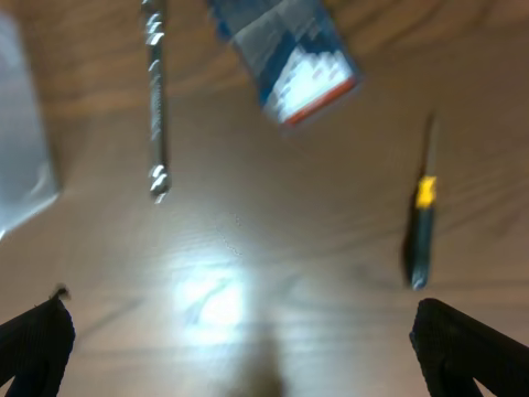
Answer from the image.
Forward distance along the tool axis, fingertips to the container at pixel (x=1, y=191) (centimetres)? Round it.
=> 15 centimeters
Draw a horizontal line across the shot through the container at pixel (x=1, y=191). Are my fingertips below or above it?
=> Below
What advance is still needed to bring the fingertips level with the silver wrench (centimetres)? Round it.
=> 23 centimeters
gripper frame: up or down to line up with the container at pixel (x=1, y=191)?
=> Down
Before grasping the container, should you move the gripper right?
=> No
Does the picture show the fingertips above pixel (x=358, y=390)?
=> Yes
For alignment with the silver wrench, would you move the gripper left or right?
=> Left
